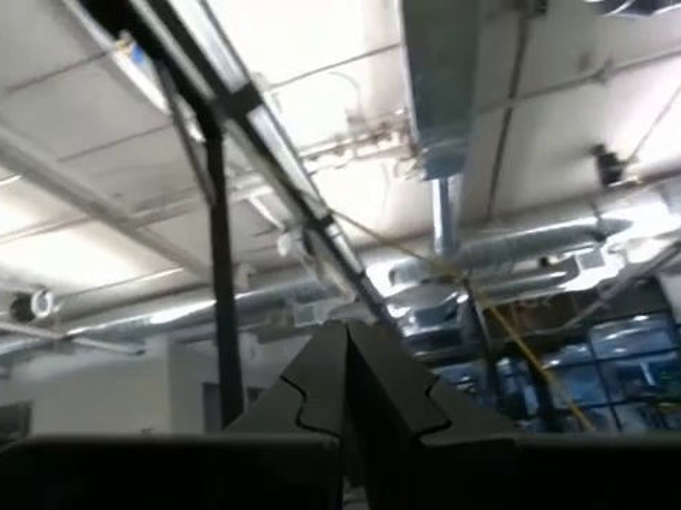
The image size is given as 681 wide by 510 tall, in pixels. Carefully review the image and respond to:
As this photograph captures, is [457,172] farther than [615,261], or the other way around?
[615,261]

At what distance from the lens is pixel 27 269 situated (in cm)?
361.7

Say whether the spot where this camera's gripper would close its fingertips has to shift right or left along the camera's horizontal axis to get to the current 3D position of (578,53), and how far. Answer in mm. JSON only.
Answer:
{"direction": "right", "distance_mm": 1354}

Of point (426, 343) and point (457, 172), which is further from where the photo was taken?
point (426, 343)

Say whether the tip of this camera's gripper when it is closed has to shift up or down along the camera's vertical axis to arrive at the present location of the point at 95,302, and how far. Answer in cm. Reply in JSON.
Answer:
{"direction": "down", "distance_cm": 44.7}

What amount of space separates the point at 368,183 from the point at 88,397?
12.028ft

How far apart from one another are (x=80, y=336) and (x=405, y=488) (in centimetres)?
521.8

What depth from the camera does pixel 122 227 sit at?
3.209 meters

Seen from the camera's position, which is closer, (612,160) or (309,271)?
(612,160)

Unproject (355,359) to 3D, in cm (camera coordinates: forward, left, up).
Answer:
(8.9, -0.3, -2.0)

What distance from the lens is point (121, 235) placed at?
340.1cm

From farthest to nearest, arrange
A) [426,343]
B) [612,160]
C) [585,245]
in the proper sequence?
1. [426,343]
2. [585,245]
3. [612,160]

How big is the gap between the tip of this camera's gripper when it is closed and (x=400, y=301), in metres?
5.224

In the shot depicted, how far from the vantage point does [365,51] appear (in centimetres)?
241.1

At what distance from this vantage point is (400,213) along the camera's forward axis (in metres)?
4.014

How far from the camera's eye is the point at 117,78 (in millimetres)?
2238

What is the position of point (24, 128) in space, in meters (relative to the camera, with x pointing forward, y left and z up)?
(2.379, 1.717, 0.692)

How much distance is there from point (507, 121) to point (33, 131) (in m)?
2.911

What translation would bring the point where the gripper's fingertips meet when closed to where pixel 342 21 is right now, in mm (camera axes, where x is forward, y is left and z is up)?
(2107, -5, 1136)

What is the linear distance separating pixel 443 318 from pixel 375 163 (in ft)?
8.724

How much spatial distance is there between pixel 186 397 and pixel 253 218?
2462mm

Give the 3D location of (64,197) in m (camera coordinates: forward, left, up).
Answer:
(2.764, 1.728, 0.360)

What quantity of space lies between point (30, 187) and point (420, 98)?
2.416m

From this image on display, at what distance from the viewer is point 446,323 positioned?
5333mm

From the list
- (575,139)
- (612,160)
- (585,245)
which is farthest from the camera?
(585,245)

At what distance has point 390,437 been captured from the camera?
72 millimetres

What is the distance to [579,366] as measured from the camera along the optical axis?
5158 mm
